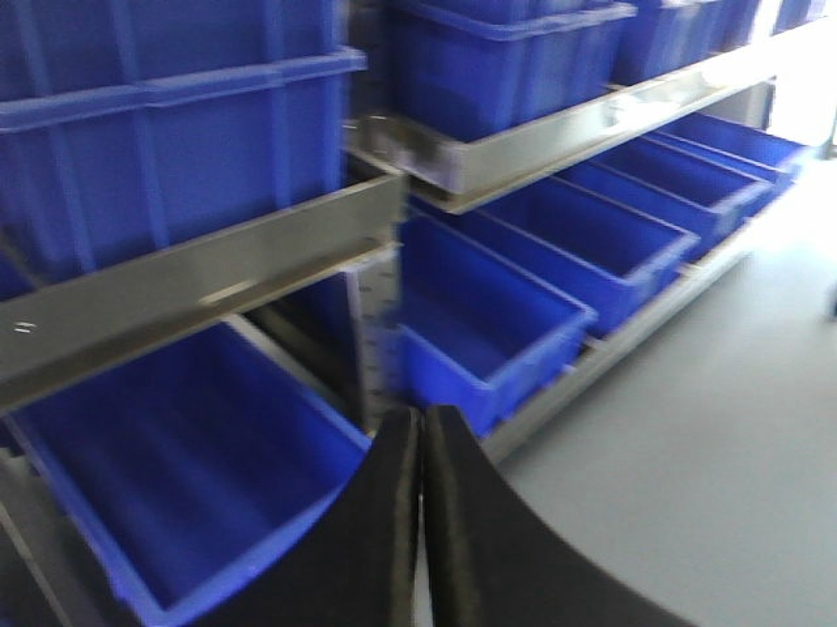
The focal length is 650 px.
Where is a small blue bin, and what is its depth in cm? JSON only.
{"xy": [192, 460], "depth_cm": 102.0}
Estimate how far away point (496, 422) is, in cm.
121.6
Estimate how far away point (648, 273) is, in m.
1.430
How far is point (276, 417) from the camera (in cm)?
106.6
